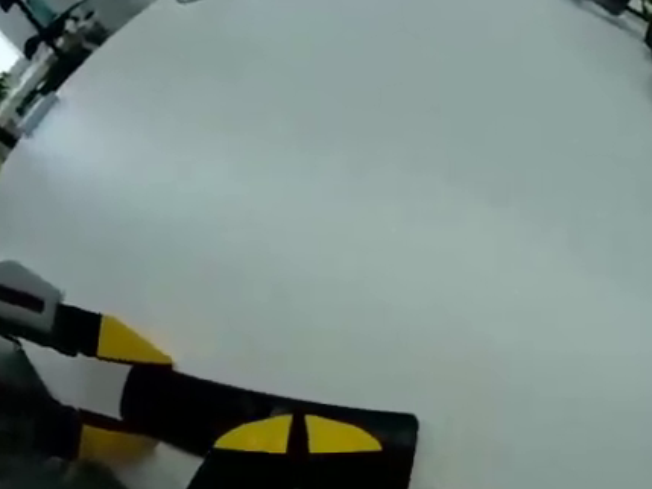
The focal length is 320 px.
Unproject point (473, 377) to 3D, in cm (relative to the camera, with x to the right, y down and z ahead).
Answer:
(6.7, 5.7, 12.4)

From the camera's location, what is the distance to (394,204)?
0.557 ft

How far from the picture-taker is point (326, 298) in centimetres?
15.5

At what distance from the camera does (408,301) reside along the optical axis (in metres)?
0.15

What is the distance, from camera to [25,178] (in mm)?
335

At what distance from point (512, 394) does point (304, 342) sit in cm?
10.2

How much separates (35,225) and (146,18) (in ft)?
1.91

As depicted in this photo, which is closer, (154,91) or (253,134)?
(253,134)

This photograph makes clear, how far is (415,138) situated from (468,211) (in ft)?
0.19

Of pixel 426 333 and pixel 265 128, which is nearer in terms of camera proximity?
pixel 426 333

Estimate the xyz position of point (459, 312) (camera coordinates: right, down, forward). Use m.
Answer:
(0.063, 0.030, 0.138)

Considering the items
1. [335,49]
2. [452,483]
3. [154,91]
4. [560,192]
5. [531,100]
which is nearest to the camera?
[452,483]

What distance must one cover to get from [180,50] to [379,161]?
344 millimetres

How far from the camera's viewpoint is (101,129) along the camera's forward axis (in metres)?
0.30

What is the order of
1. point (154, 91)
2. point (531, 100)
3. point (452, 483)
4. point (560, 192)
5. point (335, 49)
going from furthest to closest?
point (154, 91) > point (335, 49) > point (531, 100) > point (560, 192) > point (452, 483)

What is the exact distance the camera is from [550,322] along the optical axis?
0.12 meters

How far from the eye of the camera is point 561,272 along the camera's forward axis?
134 mm

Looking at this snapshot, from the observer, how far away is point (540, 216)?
0.15 m

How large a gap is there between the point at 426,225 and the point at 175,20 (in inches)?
22.73

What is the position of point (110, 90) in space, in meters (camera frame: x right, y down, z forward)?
(-0.308, -0.235, 0.355)

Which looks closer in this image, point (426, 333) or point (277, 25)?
point (426, 333)

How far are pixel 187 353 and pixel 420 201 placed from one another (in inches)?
5.92

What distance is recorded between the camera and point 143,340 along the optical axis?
138 mm
